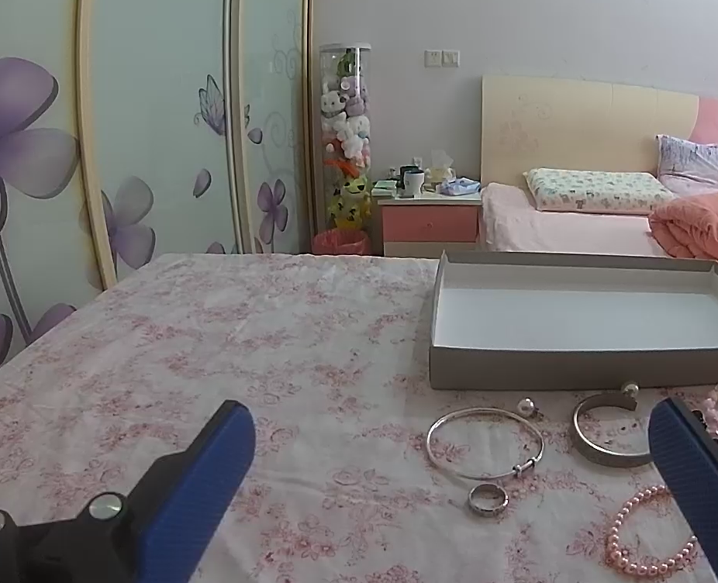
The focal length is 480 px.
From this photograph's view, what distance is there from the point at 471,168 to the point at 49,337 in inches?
88.06

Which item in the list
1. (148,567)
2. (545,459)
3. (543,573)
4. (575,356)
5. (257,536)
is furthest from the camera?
(575,356)

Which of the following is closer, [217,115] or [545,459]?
[545,459]

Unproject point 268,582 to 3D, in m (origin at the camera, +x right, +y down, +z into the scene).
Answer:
(-0.050, 0.139, 0.198)

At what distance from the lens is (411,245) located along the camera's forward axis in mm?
2208

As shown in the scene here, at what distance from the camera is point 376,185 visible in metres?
2.21

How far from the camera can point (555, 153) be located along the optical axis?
7.109 ft

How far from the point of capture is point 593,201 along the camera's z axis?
1807 mm

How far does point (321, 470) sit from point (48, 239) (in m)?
0.81

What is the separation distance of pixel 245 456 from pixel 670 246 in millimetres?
1705

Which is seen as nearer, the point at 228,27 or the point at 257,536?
the point at 257,536

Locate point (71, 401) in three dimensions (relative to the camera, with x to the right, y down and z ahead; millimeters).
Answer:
(-243, 90, 336)

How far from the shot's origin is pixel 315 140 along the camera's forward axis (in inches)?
96.15

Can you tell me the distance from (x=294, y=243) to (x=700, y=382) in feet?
7.06

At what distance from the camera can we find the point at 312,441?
0.968ft

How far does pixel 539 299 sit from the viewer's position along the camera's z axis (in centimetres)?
45.6

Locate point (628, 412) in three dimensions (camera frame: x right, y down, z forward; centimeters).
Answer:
(18.3, 8.7, 28.4)

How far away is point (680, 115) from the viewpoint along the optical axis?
195.2 centimetres

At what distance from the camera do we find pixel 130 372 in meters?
0.38

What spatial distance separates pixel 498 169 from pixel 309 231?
104.1 centimetres

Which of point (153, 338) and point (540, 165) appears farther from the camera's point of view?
point (540, 165)

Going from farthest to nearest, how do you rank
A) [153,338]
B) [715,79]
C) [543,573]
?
[715,79] > [153,338] > [543,573]

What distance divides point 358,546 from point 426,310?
27.3 cm
